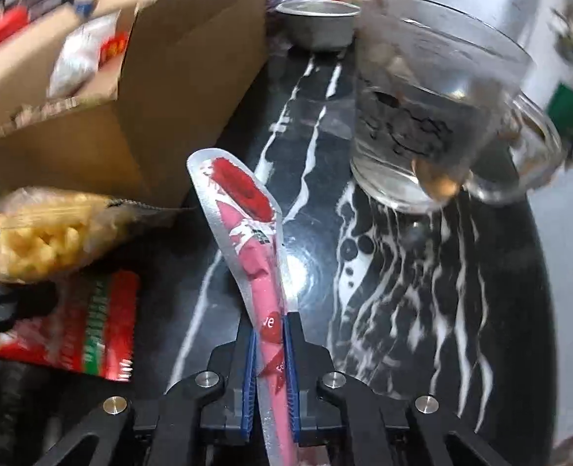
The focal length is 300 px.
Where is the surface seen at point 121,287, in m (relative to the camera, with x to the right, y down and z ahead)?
(-0.086, 0.028, 0.140)

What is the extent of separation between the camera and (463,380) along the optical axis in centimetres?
11.6

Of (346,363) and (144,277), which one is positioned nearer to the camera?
(346,363)

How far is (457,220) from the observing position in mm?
170

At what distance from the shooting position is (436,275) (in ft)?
0.489

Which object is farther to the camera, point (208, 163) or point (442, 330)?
point (442, 330)

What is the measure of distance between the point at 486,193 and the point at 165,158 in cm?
17.8

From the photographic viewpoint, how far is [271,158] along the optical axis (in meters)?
0.199

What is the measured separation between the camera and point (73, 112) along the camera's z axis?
96 mm

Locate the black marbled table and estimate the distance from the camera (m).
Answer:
(399, 297), 0.143 m

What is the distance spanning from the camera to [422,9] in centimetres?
12.0

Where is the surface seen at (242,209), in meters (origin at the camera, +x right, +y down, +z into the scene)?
(-0.016, -0.009, 0.112)

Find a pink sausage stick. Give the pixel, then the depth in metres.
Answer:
(259,249), 0.107 metres

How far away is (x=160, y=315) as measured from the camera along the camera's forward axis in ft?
0.448

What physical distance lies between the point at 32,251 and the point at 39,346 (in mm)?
74

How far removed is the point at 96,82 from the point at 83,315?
0.674 feet

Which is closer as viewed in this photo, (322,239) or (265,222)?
(265,222)

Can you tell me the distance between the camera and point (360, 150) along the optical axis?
0.164 meters

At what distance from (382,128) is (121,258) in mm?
156
